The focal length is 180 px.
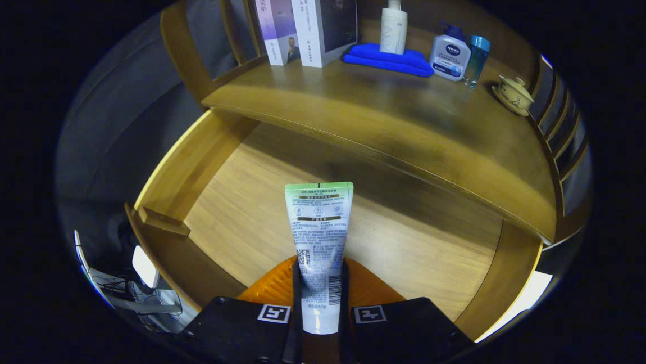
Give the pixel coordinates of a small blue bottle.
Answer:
(477, 58)

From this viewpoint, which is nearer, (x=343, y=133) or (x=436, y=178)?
(x=436, y=178)

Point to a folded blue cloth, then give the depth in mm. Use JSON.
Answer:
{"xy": [388, 59], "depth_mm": 198}

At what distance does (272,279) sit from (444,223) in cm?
23.6

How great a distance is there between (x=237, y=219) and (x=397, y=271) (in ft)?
0.76

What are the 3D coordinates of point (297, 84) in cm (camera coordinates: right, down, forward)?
(-3.2, -13.7, 19.6)

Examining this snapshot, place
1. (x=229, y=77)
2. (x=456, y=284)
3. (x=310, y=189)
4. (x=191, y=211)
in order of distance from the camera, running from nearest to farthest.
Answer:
(x=310, y=189) < (x=456, y=284) < (x=229, y=77) < (x=191, y=211)

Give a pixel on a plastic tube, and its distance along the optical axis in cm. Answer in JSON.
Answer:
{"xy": [319, 229], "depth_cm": 10.9}

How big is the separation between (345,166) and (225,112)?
0.700 feet

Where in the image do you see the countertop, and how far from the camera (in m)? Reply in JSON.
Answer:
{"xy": [410, 134], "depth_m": 0.141}

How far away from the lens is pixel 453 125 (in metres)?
0.14

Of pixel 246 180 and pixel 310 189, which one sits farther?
pixel 246 180

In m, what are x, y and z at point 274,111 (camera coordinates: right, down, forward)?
(-0.049, -0.081, 0.169)

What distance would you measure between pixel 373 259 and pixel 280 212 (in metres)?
0.14

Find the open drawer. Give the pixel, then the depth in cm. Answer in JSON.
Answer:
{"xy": [242, 201], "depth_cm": 25.0}

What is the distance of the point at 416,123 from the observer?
0.483 ft

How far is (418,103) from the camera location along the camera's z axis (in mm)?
164

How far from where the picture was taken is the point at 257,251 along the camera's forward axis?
0.21 meters

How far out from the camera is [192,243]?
0.22 m

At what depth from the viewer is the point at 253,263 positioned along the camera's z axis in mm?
207

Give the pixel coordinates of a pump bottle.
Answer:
[394, 24]

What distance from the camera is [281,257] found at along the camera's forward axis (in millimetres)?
210

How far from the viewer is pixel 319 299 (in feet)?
0.35
